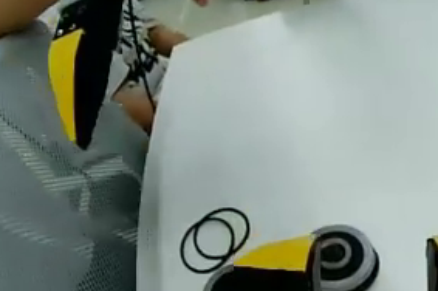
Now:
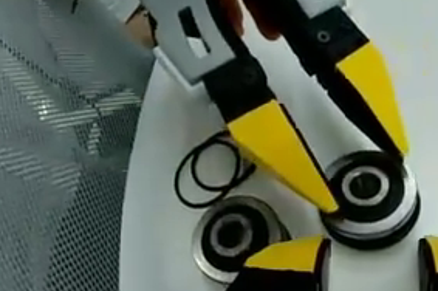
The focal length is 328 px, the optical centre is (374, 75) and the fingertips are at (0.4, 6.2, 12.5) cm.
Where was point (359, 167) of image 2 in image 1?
[329, 239]
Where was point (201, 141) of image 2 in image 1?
[201, 217]
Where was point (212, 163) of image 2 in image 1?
[211, 236]
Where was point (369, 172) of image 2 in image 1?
[336, 243]
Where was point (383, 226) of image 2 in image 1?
[350, 281]
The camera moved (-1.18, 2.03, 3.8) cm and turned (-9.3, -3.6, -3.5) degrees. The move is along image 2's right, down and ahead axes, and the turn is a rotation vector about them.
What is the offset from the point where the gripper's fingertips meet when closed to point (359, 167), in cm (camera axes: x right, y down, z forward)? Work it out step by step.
In image 1: (329, 239)
Lens distortion: too large to triangulate
Depth by eye ≈ 13.5 cm
Right of the camera = (x - centre x) · depth / focal length = (359 - 374) · 13.5 / 328 = -0.6 cm
Down from the camera = (y - centre y) · depth / focal length = (167 - 75) · 13.5 / 328 = 3.8 cm
From the fingertips = (right, down, depth) - fingertips = (-0.6, 3.8, 13.5) - (0.4, 6.2, 12.5) = (-1.0, -2.4, 1.0) cm
Between the fingers? no
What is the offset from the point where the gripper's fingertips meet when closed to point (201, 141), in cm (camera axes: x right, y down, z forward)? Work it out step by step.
In image 1: (201, 217)
Lens distortion: too large to triangulate
Depth by eye ≈ 17.8 cm
Right of the camera ≈ -10.5 cm
Down from the camera ≈ 4.1 cm
From the fingertips = (right, down, depth) - fingertips = (-10.5, 4.1, 17.8) - (0.4, 6.2, 12.5) = (-10.9, -2.1, 5.3) cm
Between the fingers? no
